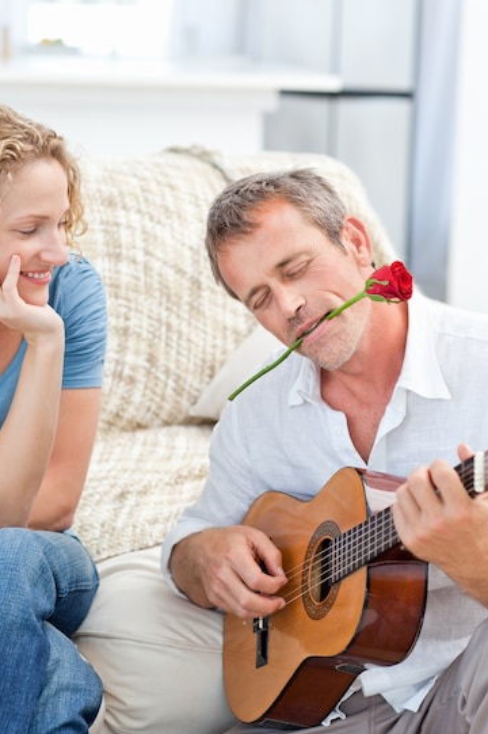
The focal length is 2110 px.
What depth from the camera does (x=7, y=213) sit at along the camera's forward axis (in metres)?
2.88

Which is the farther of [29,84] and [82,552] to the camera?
[29,84]

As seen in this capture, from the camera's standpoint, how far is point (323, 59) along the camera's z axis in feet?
29.4

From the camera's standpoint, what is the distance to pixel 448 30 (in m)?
8.69

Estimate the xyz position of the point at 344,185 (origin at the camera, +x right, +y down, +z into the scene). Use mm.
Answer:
(225, -405, 4704)

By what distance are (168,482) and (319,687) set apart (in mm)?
1127

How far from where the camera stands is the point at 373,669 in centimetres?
275

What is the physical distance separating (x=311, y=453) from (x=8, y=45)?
5.58 m

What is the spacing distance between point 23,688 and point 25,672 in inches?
0.8

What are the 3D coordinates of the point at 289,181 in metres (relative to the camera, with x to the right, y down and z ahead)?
(0.06, -0.25, 2.89)

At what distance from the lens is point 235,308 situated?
172 inches

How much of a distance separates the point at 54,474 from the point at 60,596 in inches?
10.7

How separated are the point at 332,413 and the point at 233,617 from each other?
35 centimetres

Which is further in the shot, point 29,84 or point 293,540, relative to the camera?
point 29,84

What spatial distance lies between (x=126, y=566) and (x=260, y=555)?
42 cm

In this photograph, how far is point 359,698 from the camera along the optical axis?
2831mm

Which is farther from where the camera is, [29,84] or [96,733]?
[29,84]

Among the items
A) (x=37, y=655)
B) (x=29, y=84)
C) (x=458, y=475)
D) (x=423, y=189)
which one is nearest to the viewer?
(x=458, y=475)

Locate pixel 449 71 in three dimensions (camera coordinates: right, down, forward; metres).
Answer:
(0.85, -1.23, 8.76)

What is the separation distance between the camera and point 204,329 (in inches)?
171

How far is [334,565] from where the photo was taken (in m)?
2.67

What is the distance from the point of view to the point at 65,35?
9.15 m

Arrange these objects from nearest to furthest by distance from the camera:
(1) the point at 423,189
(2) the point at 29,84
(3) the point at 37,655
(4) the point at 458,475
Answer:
(4) the point at 458,475 < (3) the point at 37,655 < (2) the point at 29,84 < (1) the point at 423,189
